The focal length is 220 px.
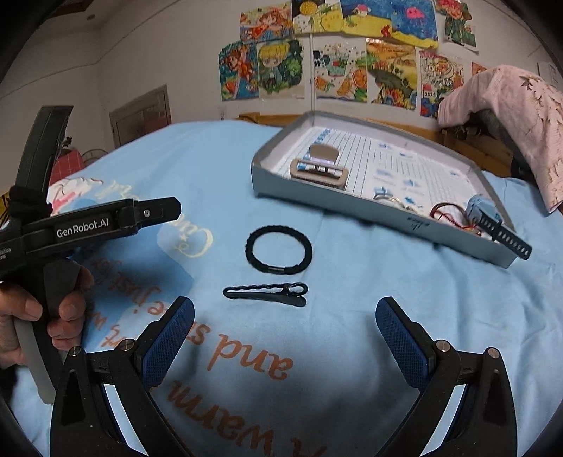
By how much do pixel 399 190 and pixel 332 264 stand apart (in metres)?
0.157

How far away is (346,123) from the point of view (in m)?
0.366

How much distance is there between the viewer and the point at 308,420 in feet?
0.257

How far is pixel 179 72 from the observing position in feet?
3.308

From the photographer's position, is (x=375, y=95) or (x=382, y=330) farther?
(x=375, y=95)

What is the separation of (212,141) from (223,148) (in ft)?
0.094

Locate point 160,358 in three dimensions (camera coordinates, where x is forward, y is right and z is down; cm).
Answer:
(6.7, -4.9, 4.8)

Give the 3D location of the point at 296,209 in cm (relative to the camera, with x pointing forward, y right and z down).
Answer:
(23.3, 1.4, -3.0)

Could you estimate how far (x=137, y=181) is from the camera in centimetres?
23.0

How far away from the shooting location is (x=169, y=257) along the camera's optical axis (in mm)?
182

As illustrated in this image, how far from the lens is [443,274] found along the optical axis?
0.526ft

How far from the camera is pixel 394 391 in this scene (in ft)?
0.287

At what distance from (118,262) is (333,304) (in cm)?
19.2

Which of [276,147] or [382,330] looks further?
[276,147]

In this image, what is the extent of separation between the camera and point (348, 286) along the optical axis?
156 mm

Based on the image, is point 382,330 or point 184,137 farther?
point 184,137

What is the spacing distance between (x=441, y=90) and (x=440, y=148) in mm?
820
